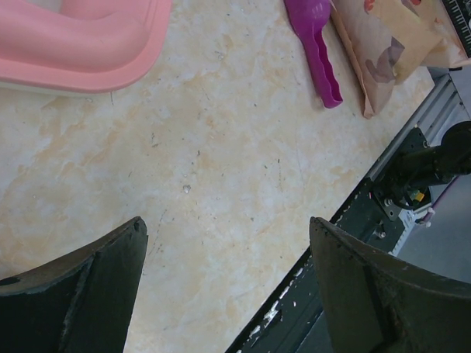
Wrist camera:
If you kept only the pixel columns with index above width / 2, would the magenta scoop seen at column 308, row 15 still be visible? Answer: yes
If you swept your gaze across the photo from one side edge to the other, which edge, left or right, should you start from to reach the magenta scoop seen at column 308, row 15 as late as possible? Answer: left
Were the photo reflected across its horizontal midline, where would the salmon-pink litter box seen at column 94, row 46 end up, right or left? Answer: left
